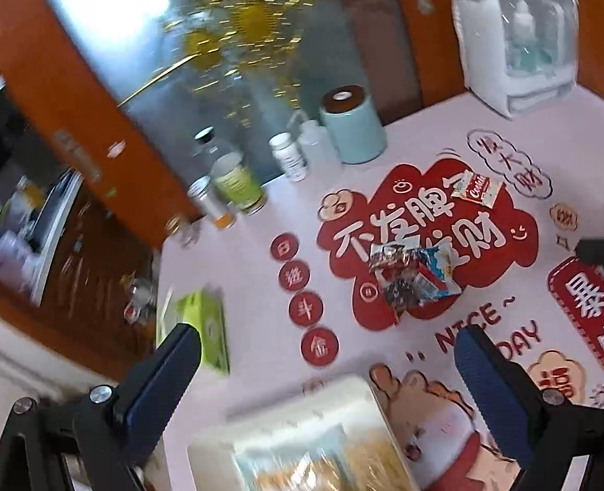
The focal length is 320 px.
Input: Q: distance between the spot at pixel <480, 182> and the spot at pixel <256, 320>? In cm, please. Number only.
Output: 43.4
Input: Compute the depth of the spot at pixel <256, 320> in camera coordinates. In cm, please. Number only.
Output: 50.2
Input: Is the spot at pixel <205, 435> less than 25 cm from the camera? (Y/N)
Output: N
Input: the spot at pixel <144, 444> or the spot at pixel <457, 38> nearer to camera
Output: spot at pixel <144, 444>
